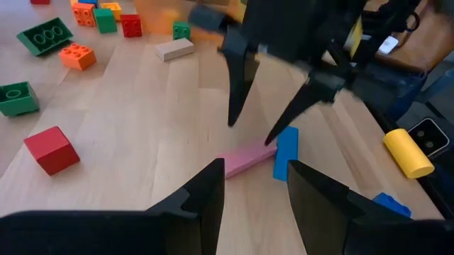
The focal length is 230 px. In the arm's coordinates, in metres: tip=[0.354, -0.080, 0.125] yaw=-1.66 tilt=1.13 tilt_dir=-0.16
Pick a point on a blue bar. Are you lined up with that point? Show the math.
Blue bar: at (285, 151)
Going straight down, the gripper lands at: (219, 253)
Gap right in the picture ≈ 0.073 m
Gap up in the picture ≈ 0.109 m
Picture right, in the arm's axes = (cos(yaw), sin(yaw)) = (cos(-1.66), sin(-1.66)) = (-0.089, -0.996)
Picture up, in the arm's axes = (-sin(yaw), cos(yaw)) = (0.996, -0.089)
Move = gap right × picture right + gap up × picture up = 0.073 × (-0.089, -0.996) + 0.109 × (0.996, -0.089) = (0.102, -0.082) m
New position = tip + move = (0.354, -0.080) + (0.102, -0.082) = (0.456, -0.162) m
Length of the move = √(0.102² + (-0.082)²) = 0.131 m
Lined up (within 0.02 m)? 0.131 ≥ 0.02, so no
